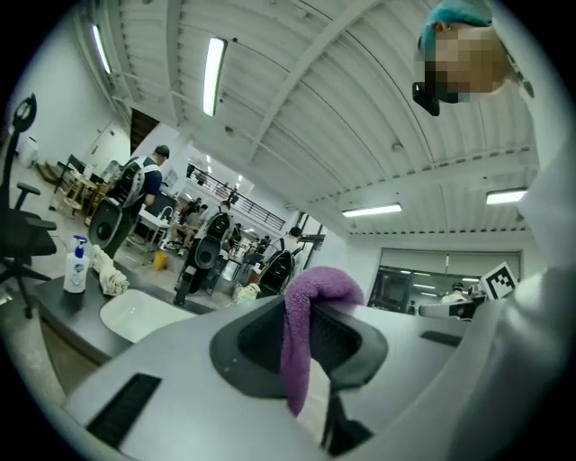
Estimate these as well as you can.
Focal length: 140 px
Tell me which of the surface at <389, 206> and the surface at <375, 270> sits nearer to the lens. the surface at <389, 206>
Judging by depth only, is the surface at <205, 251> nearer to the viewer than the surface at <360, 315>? no
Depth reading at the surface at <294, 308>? 0.09 m
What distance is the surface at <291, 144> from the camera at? 2.01 m
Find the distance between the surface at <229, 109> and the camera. 1.64 m
